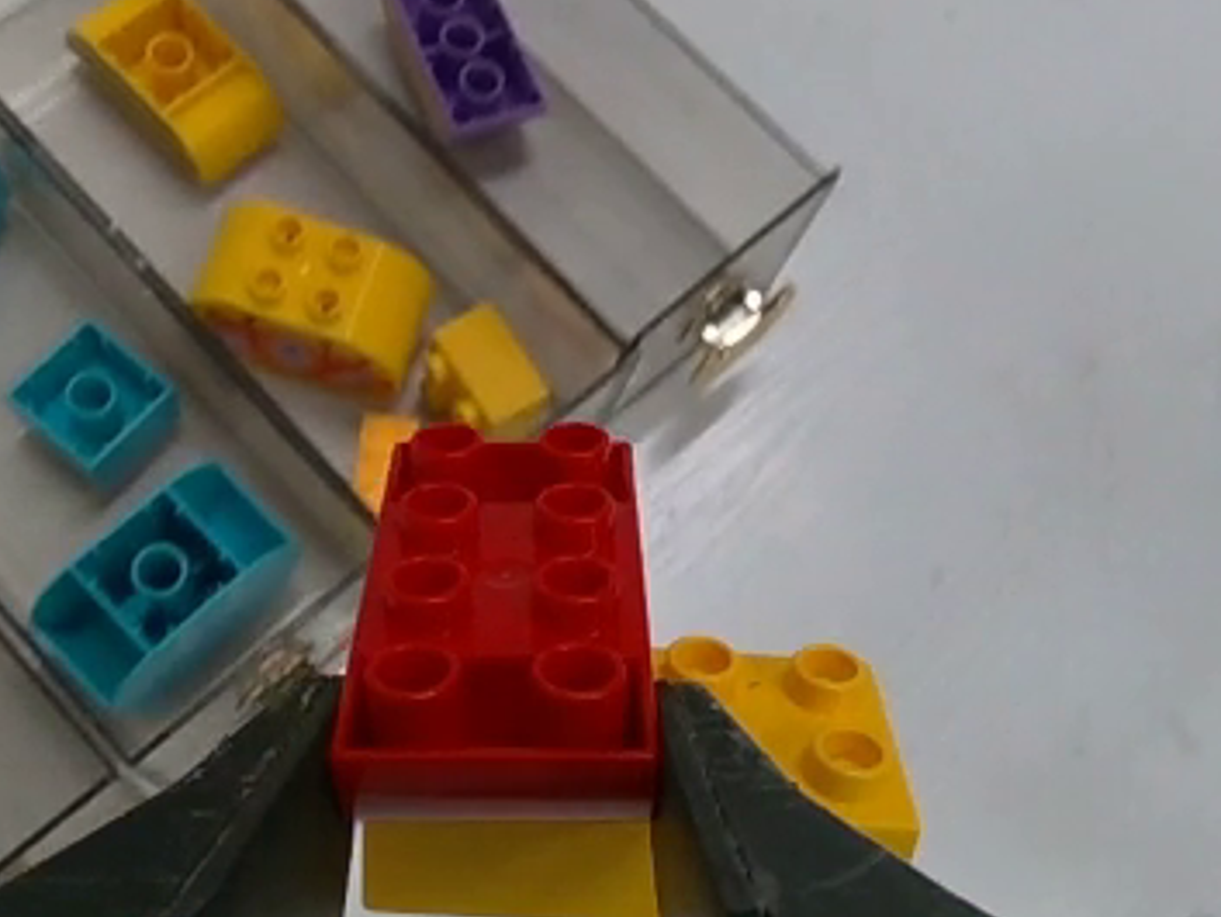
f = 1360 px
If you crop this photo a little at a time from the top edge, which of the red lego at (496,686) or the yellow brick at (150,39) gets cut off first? the yellow brick
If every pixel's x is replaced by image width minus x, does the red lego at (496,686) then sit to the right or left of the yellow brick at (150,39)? left
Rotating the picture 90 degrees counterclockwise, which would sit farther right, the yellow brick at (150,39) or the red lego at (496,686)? the red lego
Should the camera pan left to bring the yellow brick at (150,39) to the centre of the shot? yes
